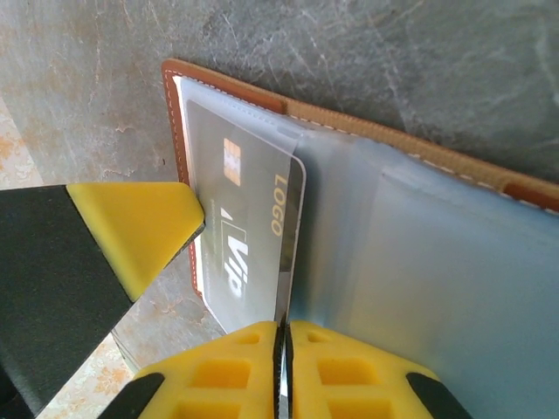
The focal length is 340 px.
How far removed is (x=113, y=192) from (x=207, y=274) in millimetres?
50

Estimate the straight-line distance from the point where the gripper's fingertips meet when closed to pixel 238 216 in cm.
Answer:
3.5

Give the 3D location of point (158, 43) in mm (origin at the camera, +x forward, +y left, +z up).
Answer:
(109, 40, 53)

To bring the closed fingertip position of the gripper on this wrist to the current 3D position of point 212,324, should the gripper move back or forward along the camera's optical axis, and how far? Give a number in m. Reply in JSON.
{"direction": "forward", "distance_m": 0.088}

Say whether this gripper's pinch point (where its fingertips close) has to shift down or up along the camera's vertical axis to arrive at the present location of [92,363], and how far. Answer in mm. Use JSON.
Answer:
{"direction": "down", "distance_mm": 230}

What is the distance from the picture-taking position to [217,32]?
0.285 ft

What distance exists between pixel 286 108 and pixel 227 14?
29 millimetres

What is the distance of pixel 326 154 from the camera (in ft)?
0.21

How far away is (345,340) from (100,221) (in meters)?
0.07

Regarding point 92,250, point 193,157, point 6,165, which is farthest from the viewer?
point 6,165

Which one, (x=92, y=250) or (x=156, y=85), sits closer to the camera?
(x=92, y=250)

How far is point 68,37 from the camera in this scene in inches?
6.49

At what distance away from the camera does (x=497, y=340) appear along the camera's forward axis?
5.3 cm

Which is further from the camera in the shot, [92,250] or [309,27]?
[92,250]

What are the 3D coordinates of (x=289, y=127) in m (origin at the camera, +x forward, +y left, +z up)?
(0.069, -0.001, 0.016)

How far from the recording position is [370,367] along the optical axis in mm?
67

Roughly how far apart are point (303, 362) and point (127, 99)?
12.9 centimetres

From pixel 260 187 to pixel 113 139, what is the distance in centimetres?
13.0

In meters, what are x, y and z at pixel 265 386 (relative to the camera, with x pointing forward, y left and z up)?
(0.060, 0.003, -0.032)

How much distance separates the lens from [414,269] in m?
0.06

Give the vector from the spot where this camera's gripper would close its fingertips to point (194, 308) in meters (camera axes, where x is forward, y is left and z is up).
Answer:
(0.100, 0.051, -0.023)

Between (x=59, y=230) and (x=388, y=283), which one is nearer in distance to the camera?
(x=388, y=283)

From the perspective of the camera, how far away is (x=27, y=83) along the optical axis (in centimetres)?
27.5

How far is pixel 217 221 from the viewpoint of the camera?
0.11 metres

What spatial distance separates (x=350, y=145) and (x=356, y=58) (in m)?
0.02

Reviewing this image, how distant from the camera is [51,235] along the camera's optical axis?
85 mm

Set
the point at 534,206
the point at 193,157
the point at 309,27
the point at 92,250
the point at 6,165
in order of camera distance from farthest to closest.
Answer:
1. the point at 6,165
2. the point at 193,157
3. the point at 92,250
4. the point at 309,27
5. the point at 534,206
